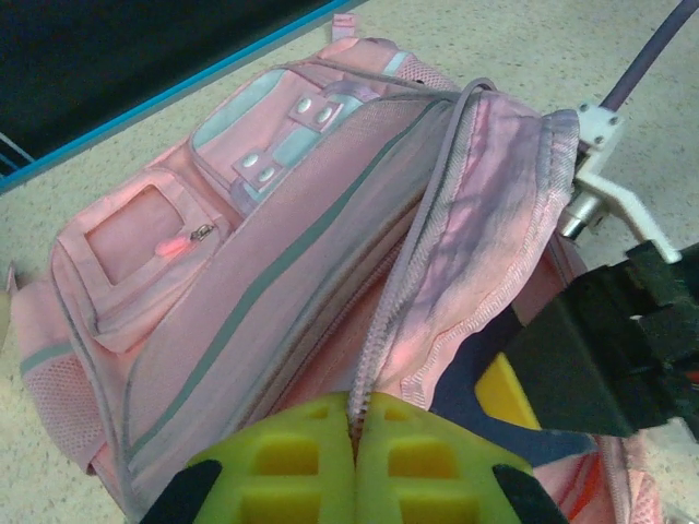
What's farther from the viewpoint: pixel (495, 242) or pixel (518, 352)? -> pixel (518, 352)
Pixel (459, 167) to pixel (101, 58), how far? [centimeters] -> 45.9cm
Distance from camera: which is greater, pixel (323, 87) or pixel (600, 86)? -> pixel (600, 86)
From this vantage point, how far off is pixel (459, 167)? [centimeters] -> 12.3cm
Need depth of pixel (101, 58) from the camera. [centimeters] -> 43.2cm
